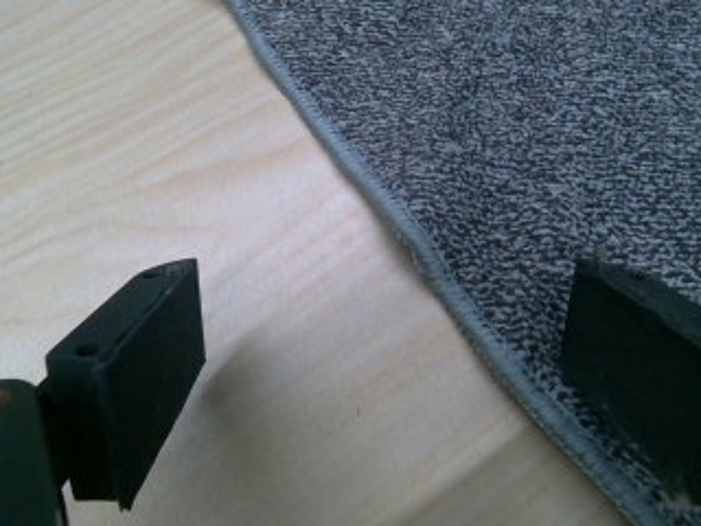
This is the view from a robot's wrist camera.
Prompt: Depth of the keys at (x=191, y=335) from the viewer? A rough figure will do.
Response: I don't see any keys in this image.

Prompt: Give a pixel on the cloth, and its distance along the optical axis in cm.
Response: (x=577, y=132), 13cm

